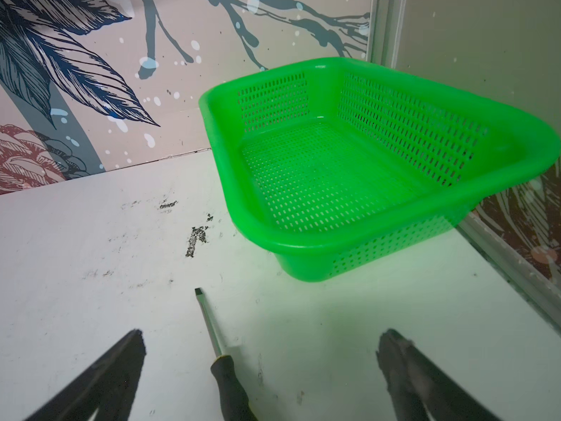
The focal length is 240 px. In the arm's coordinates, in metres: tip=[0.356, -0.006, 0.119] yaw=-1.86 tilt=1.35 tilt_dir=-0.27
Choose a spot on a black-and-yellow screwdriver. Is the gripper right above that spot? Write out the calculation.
Black-and-yellow screwdriver: pixel (236, 405)
Going straight down, the gripper lands at: (280, 414)
Gap right in the picture ≈ -0.027 m
Gap up in the picture ≈ 0.001 m
Picture right, in the arm's axes = (cos(yaw), sin(yaw)) = (cos(-1.86), sin(-1.86)) = (-0.285, -0.958)
Picture up, in the arm's axes = (-sin(yaw), cos(yaw)) = (0.958, -0.285)
Move = gap right × picture right + gap up × picture up = -0.027 × (-0.285, -0.958) + 0.001 × (0.958, -0.285) = (0.009, 0.026) m
New position = tip + move = (0.356, -0.006) + (0.009, 0.026) = (0.365, 0.020) m
Length of the move = √(0.009² + 0.026²) = 0.028 m
Lined up (within 0.02 m)? 0.028 ≥ 0.02, so no
